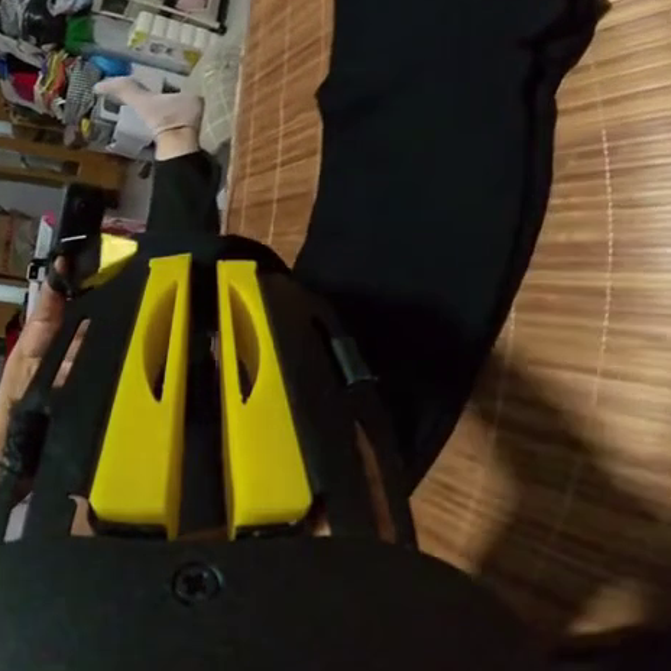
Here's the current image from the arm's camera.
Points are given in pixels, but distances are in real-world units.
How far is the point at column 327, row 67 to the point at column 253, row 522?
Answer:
The Euclidean distance from the point at column 327, row 67 to the point at column 253, row 522 measures 40.3 centimeters.
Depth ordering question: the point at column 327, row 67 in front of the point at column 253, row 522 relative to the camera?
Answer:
No.
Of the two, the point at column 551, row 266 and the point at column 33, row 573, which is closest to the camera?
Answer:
From the camera's viewpoint, the closer of the point at column 551, row 266 and the point at column 33, row 573 is the point at column 33, row 573.
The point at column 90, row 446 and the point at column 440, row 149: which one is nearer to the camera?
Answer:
Between the point at column 90, row 446 and the point at column 440, row 149, the one closer to the camera is the point at column 90, row 446.
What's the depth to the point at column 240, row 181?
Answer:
In this image, the depth of the point at column 240, row 181 is roughly 46.7 centimeters.
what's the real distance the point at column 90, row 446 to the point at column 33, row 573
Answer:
Measured in 3D, the distance from the point at column 90, row 446 to the point at column 33, row 573 is 2.7 centimeters.
